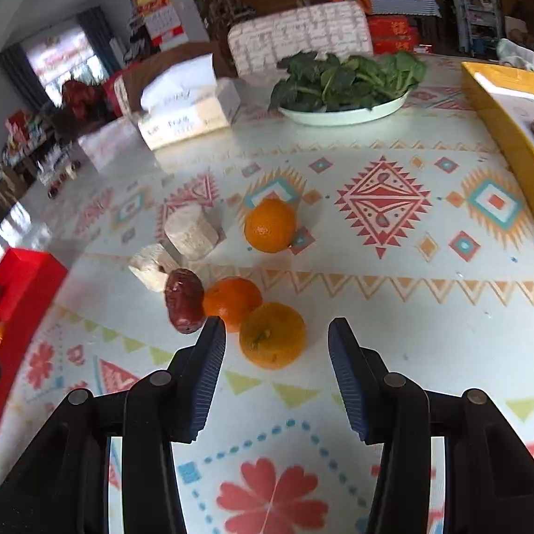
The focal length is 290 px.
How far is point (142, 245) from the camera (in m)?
0.255
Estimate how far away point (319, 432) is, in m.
0.117
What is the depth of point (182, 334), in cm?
17.7
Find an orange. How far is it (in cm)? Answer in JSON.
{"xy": [272, 334], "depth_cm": 12.6}
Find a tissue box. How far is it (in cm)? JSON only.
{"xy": [168, 126], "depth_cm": 37.1}
